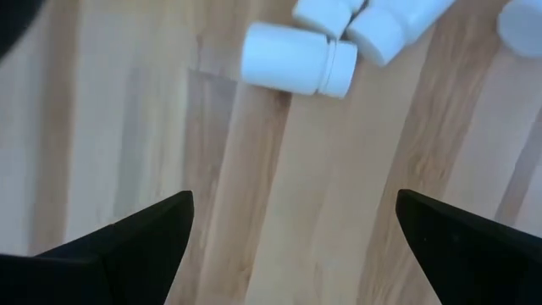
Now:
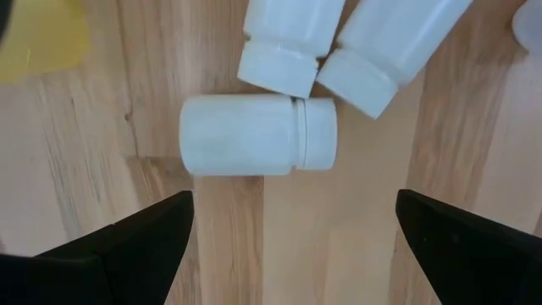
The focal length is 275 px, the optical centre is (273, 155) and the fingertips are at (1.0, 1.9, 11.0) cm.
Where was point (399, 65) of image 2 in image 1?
[410, 22]
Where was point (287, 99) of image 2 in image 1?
[324, 37]
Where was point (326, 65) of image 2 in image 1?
[356, 18]
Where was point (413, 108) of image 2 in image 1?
[416, 71]
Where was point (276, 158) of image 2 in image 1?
[306, 78]
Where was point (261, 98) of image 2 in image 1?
[306, 32]
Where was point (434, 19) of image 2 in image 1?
out of view
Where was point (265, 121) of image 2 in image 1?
[305, 48]
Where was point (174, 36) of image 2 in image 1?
out of view
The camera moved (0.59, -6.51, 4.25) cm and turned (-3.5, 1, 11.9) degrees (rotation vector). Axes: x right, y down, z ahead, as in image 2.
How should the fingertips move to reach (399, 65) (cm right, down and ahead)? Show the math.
Match in image 1: (410, 22)
Lens distortion: small
With the camera's turn undone = (410, 22) rotated by (3.5, -1, -11.9) degrees = (376, -24)
Parallax in y = -24 - 65 = -89 px
Pixels from centre = -24 - 155 = -179 px
Depth = (focal length * move down - pixels from centre * move ahead) / parallax = (275 * (-6.51) - (-179) * 4.25) / (-89) = (-1790.25 - (-760.75)) / (-89) = -1029.5 / (-89) = 11.6 cm
Right of the camera = (x - centre x) * depth / focal length = (399 - 273) * 11.6 / 275 = 5.3 cm
Down from the camera = (y - centre y) * depth / focal length = (65 - 155) * 11.6 / 275 = -3.8 cm
Offset = (right, down, depth) - fingertips = (5.3, -3.8, 11.6) - (1.0, 1.9, 11.0) = (4.3, -5.7, 0.6) cm
If I closed now, would that point be between the fingertips? no
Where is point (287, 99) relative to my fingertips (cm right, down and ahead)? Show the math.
Match in image 1: (324, 37)
Lens distortion: small
With the camera's turn undone = (324, 37) rotated by (3.5, -1, -11.9) degrees = (293, 9)
Parallax in y = 9 - 99 = -90 px
Pixels from centre = 9 - 155 = -146 px
Depth = (focal length * move down - pixels from centre * move ahead) / parallax = (275 * (-6.51) - (-146) * 4.25) / (-90) = (-1790.25 - (-620.5)) / (-90) = -1169.75 / (-90) = 13.0 cm
Right of the camera = (x - centre x) * depth / focal length = (287 - 273) * 13.0 / 275 = 0.7 cm
Down from the camera = (y - centre y) * depth / focal length = (99 - 155) * 13.0 / 275 = -2.6 cm
Offset = (right, down, depth) - fingertips = (0.7, -2.6, 13.0) - (1.0, 1.9, 11.0) = (-0.3, -4.5, 2.0) cm
If I closed now, would that point be between the fingertips? no
